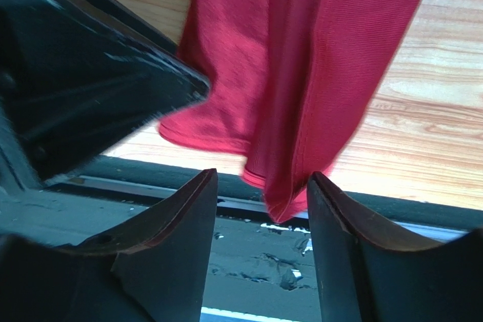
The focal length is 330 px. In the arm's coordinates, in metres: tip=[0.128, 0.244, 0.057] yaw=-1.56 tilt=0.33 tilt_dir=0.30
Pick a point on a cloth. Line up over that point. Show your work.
Cloth: at (299, 21)
Spot straight below the gripper: (265, 150)
Error right in the image ≈ 0.015 m
Error up in the image ≈ 0.063 m
Image right, in the arm's axes = (cos(yaw), sin(yaw)) = (cos(-1.56), sin(-1.56)) = (0.011, -1.000)
Image up, in the arm's axes = (-sin(yaw), cos(yaw)) = (1.000, 0.011)
Move = error right * image right + error up * image up = 0.015 * (0.011, -1.000) + 0.063 * (1.000, 0.011) = (0.063, -0.014) m
Goal = tip + move = (0.128, 0.244) + (0.063, -0.014) = (0.191, 0.230) m
Distance to move = sqrt(0.063^2 + (-0.014)^2) = 0.065 m
Already lined up (within 0.02 m)? 0.065 >= 0.02, so no
